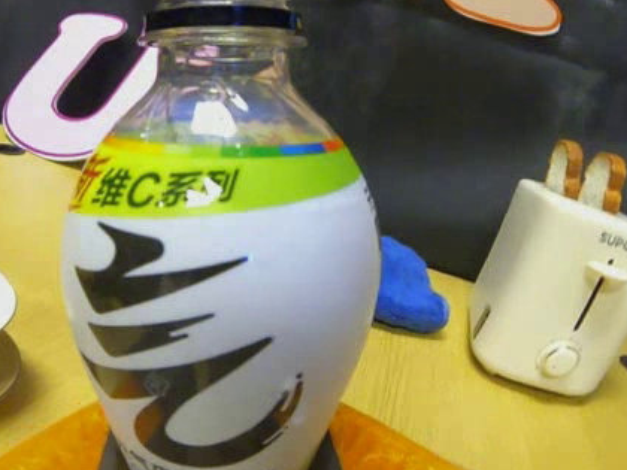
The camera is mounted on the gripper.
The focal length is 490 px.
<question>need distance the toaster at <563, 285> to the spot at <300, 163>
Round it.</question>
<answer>0.34 metres</answer>
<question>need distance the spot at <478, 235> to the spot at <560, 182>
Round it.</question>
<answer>0.19 metres</answer>
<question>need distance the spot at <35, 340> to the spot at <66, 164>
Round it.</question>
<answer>0.45 metres</answer>
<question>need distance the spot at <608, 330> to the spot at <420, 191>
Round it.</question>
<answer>0.34 metres</answer>
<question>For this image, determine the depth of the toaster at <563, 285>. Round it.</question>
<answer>0.34 metres</answer>
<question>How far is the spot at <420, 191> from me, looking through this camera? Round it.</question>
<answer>0.62 metres</answer>
